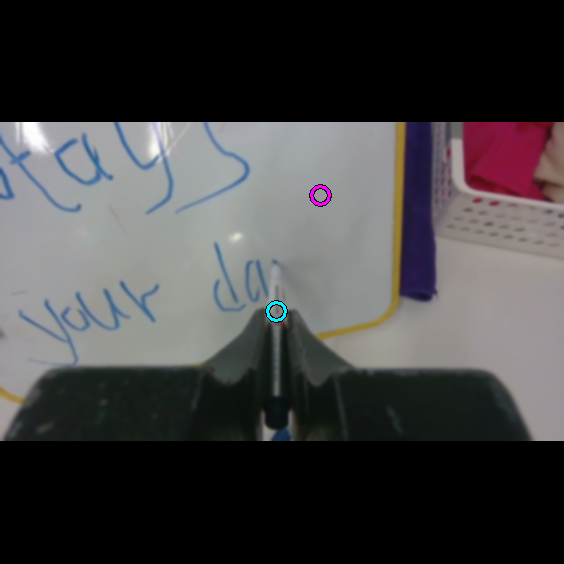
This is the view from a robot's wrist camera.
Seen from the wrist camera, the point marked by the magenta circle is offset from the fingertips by three centimetres to the right.
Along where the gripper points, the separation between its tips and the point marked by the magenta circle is ten centimetres.
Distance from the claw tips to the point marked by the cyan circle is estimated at one centimetre.
